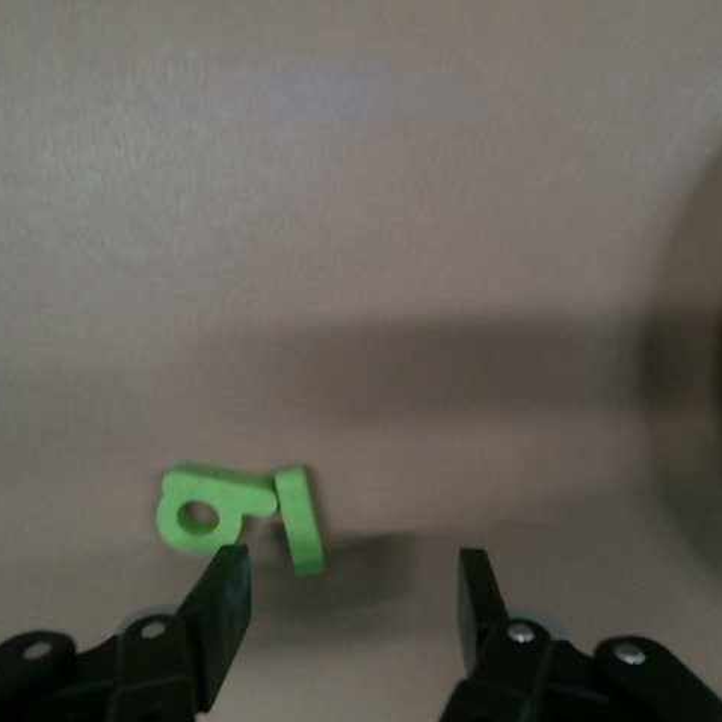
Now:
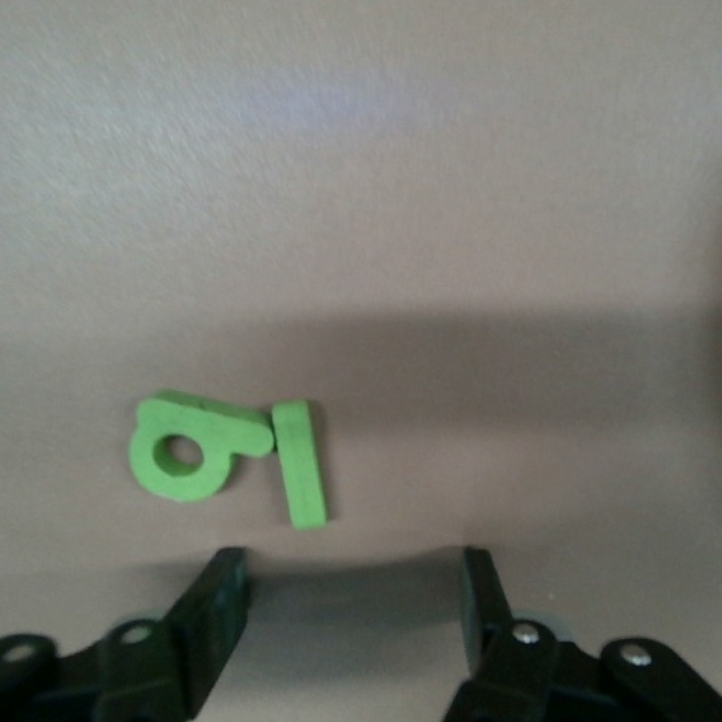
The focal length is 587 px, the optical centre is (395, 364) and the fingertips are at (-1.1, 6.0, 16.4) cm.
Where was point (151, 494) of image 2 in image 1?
[176, 551]
